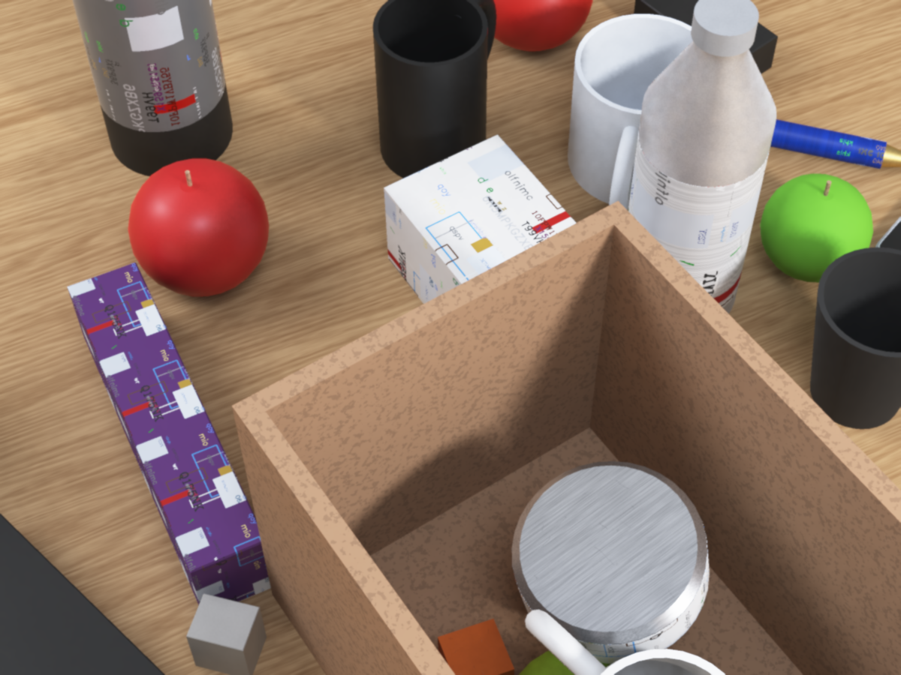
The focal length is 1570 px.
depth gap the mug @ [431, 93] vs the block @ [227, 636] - 0.149 m.
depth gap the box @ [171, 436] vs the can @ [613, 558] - 0.108 m.
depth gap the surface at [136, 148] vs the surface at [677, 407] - 0.198 m.
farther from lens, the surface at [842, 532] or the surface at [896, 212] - The surface at [896, 212].
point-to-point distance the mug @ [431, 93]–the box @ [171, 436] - 0.248 m.
